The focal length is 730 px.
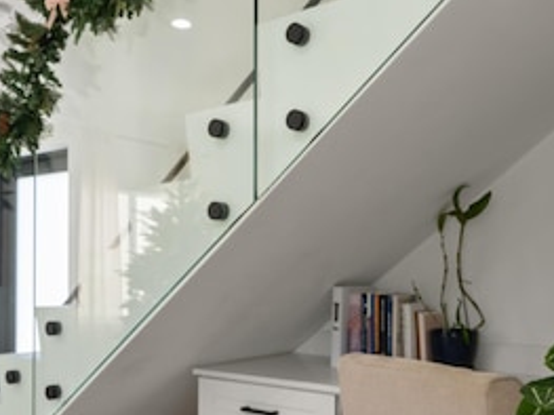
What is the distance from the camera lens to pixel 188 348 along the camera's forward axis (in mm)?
2416

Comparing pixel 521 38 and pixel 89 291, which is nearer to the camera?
pixel 521 38

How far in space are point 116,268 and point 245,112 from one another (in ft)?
2.05

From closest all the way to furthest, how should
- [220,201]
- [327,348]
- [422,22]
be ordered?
1. [422,22]
2. [220,201]
3. [327,348]

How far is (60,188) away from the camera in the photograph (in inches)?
91.5

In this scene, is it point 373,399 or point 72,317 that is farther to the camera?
point 72,317

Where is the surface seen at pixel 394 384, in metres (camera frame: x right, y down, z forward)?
(0.30, 0.44, 1.80)

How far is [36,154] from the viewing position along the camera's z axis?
237 centimetres

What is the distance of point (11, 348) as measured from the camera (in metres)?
2.48

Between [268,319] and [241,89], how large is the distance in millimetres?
954

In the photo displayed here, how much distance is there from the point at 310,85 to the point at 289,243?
538mm

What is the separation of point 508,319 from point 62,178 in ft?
5.30

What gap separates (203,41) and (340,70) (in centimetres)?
46

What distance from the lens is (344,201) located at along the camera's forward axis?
84.0 inches

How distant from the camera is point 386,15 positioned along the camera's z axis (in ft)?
5.60

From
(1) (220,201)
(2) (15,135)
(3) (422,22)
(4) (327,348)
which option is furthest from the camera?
(4) (327,348)

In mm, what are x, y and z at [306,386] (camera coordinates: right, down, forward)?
(93, 561, 2253)

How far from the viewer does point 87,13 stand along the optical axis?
2.19 m

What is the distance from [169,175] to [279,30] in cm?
51

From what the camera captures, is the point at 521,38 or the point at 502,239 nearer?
the point at 521,38

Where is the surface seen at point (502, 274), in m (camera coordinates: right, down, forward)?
(0.82, 0.25, 2.64)

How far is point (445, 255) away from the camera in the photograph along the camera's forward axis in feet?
8.99

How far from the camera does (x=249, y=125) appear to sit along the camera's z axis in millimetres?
1922
